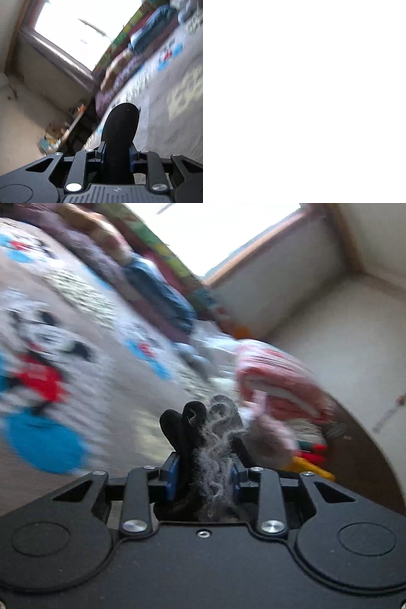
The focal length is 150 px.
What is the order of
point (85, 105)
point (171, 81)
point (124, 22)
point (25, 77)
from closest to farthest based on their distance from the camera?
point (171, 81) → point (124, 22) → point (85, 105) → point (25, 77)

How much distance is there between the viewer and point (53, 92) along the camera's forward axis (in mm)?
2249

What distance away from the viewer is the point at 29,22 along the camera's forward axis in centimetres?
183.9

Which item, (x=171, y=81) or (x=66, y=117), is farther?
(x=66, y=117)

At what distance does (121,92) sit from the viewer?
1.264 meters

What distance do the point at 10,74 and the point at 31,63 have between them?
0.685 meters

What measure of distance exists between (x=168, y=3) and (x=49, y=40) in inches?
64.20

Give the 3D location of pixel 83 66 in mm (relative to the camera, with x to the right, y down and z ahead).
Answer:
(-248, -479, 1935)

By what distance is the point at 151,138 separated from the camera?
0.333 metres

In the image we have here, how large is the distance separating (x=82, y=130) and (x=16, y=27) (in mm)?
1985

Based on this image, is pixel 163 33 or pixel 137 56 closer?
pixel 163 33

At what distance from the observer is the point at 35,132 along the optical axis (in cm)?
191.0

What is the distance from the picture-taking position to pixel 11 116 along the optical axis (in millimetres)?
1881

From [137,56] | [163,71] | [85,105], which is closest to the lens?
[163,71]

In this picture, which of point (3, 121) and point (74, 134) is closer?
point (3, 121)

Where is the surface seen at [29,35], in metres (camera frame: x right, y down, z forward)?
(-1.082, -0.967, 1.824)

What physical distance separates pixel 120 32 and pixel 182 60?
1258 millimetres

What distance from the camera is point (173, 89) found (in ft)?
1.282

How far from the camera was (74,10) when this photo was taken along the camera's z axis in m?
1.673

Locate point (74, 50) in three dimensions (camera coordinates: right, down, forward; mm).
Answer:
(-378, -702, 1909)

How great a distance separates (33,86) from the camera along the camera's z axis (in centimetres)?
232.3

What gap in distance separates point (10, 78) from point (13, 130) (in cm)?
107.2

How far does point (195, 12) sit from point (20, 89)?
2.572 meters
